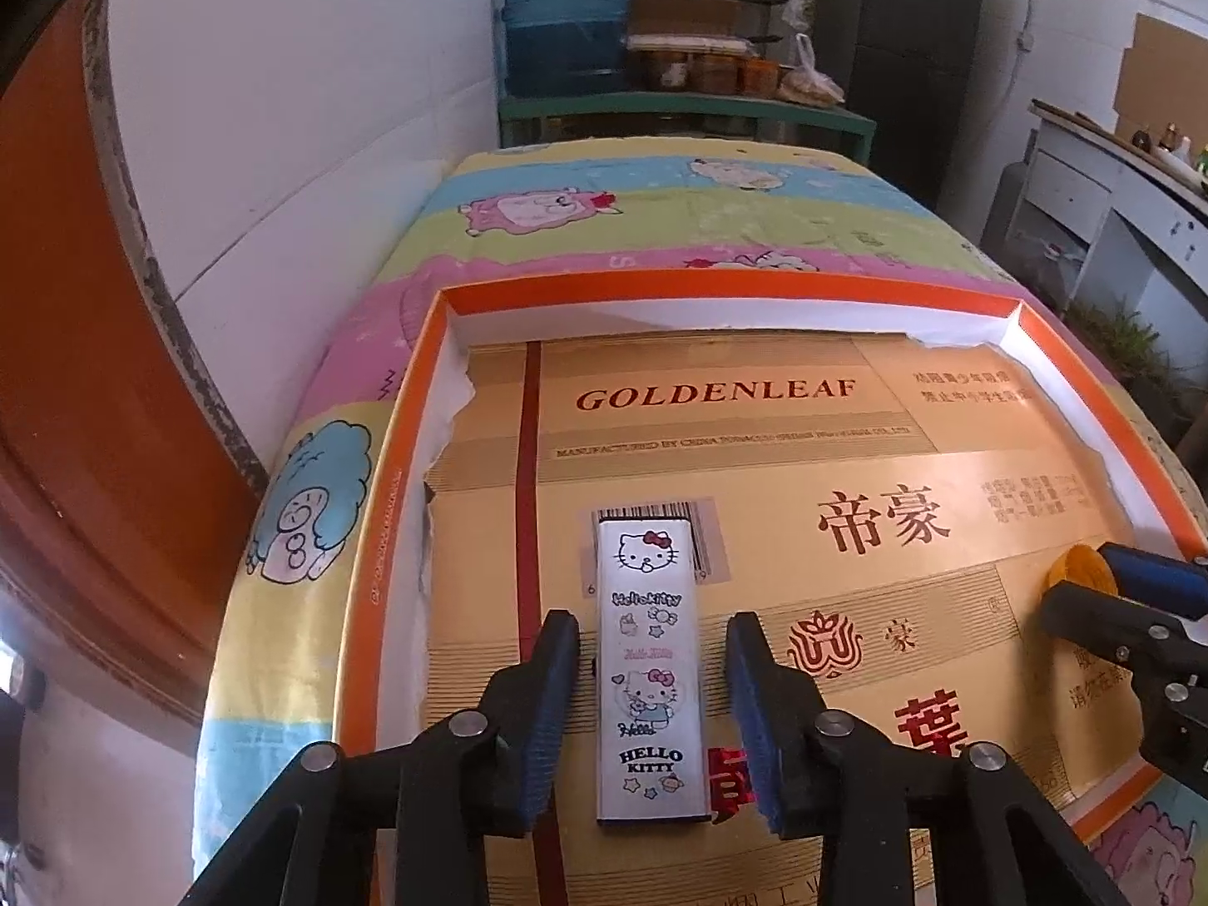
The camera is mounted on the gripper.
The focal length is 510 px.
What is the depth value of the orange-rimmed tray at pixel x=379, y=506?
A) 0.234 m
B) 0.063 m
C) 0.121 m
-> C
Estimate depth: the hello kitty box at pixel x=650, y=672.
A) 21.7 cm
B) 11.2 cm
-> B
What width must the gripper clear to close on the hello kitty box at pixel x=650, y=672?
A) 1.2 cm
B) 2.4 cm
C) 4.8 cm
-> B
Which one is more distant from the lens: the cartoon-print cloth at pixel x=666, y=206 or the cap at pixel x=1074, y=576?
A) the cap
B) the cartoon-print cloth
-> B
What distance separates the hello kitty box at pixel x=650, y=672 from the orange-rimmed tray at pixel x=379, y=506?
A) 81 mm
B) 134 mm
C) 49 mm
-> A
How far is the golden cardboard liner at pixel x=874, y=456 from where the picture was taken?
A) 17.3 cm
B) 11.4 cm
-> A
